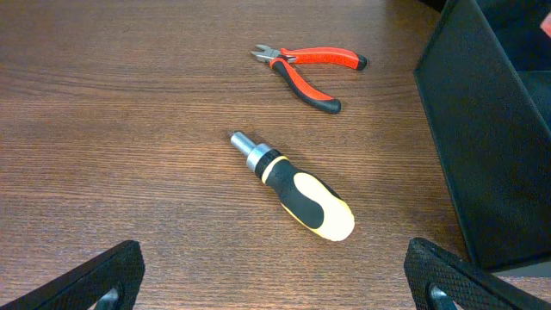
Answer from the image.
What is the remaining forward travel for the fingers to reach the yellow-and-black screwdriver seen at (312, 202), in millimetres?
Something like 72 mm.
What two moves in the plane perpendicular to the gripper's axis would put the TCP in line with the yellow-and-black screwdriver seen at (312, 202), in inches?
You'd move 0.9 in to the right and 1.2 in down.
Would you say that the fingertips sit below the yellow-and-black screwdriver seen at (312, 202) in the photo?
Yes.
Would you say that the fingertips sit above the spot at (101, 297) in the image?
Yes.
